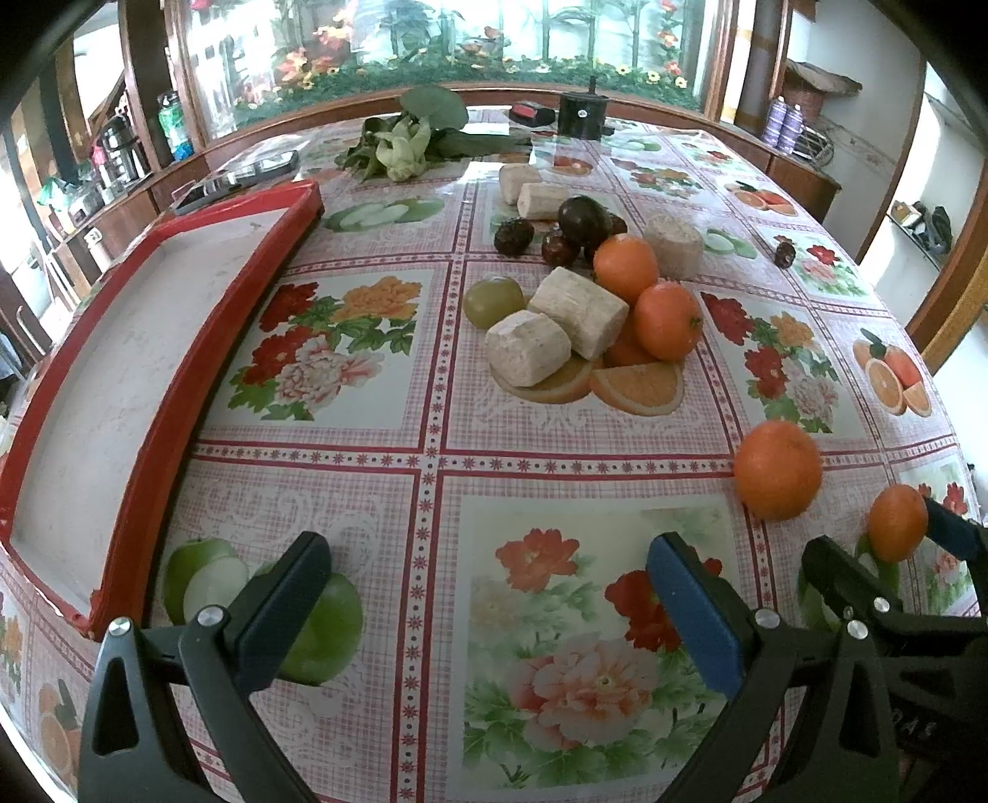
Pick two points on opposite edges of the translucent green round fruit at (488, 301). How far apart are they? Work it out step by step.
Real size ≈ 2.6 cm
Opposite edges: (465, 315), (518, 284)
Apparent size = √((518 - 465)² + (315 - 284)²) = 61 px
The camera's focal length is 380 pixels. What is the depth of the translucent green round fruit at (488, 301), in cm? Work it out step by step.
Distance = focal length · real size / apparent size = 380 · 2.6 / 61 = 16.2 cm
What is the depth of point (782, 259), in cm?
20.1
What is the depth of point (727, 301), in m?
0.181
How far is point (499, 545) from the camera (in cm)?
11.3
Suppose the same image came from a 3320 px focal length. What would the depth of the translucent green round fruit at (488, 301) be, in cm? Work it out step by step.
Distance = focal length · real size / apparent size = 3320 · 2.6 / 61 = 141.5 cm
